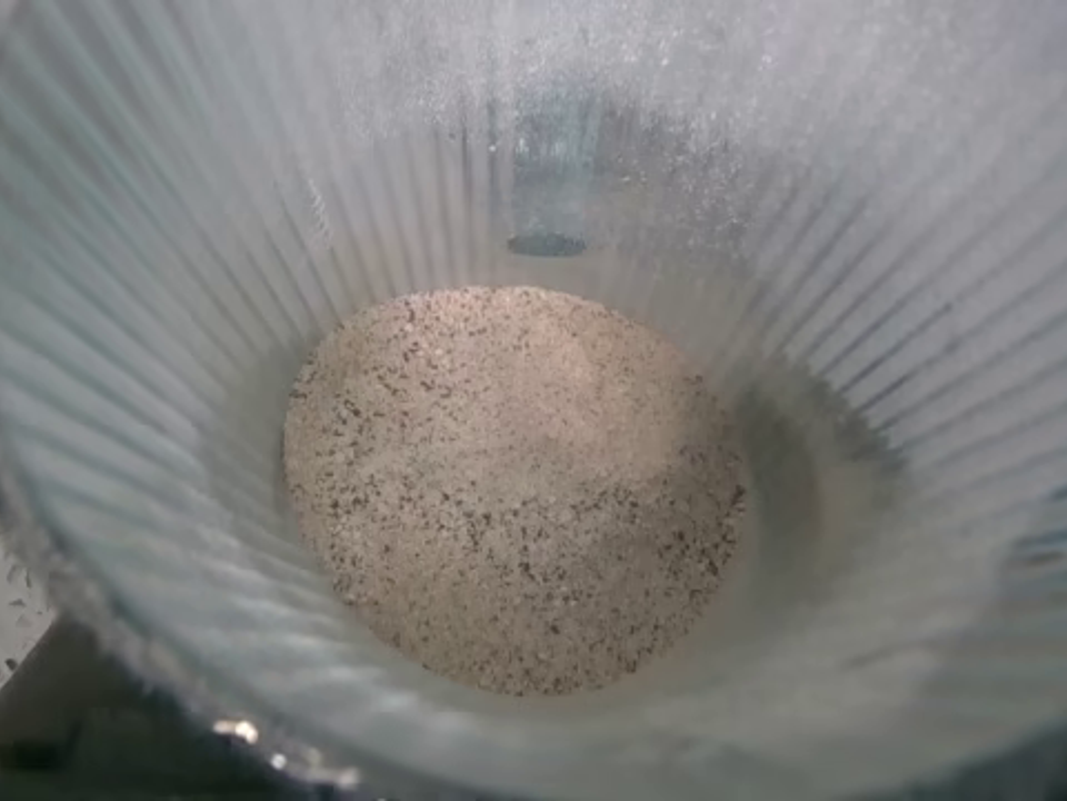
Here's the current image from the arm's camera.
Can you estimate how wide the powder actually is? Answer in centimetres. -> 8.4
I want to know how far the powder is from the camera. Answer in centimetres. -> 13.6
